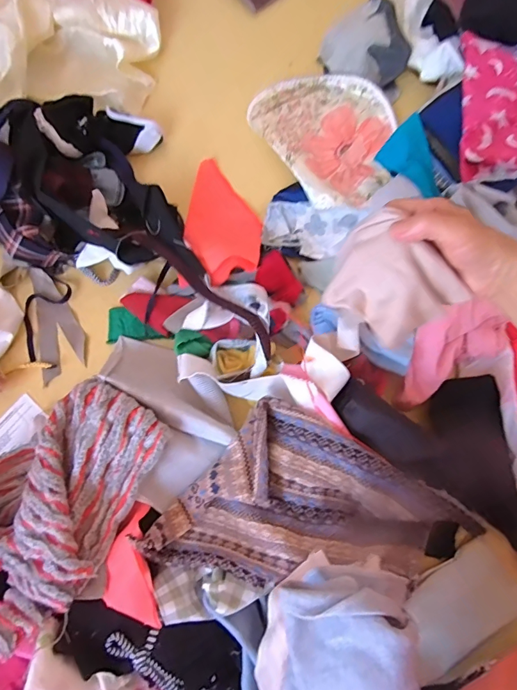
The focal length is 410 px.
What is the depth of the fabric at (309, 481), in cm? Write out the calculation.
Edges: (145, 534), (485, 532)
True span ≈ 41.8 cm
Span in pixels = √((485 − 145)² + (534 − 532)²) = 340 px
Distance = focal length × true span ÷ span in pixels = 410 × 41.8 ÷ 340 = 50.4 cm
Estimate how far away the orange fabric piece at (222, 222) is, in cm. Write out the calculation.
Edges: (197, 170), (257, 267)
True span ≈ 17.4 cm
Span in pixels = √((257 − 197)² + (267 − 170)²) = 114 px
Distance = focal length × true span ÷ span in pixels = 410 × 17.4 ÷ 114 = 62.6 cm
